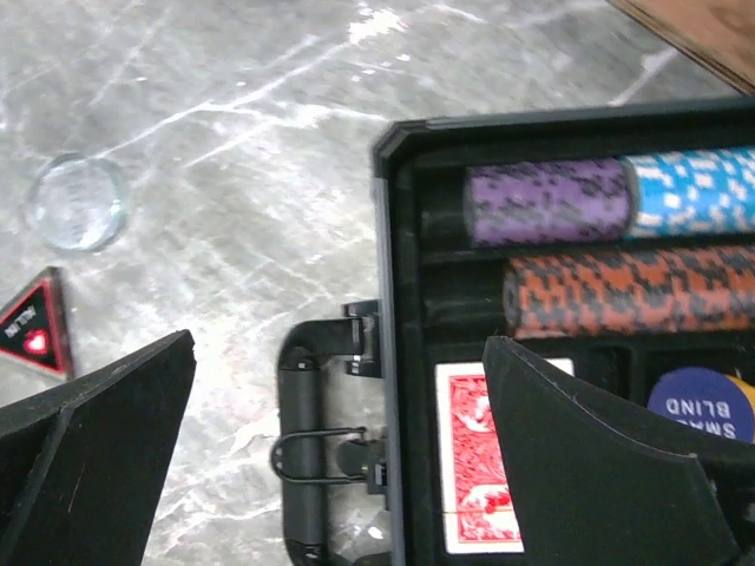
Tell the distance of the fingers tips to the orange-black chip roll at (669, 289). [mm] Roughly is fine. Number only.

162

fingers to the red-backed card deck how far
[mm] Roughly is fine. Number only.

129

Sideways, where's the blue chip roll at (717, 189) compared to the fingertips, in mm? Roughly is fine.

right: 165

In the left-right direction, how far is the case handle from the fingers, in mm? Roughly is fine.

left: 20

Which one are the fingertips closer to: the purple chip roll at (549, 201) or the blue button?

purple chip roll

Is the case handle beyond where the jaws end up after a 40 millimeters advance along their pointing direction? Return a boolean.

False

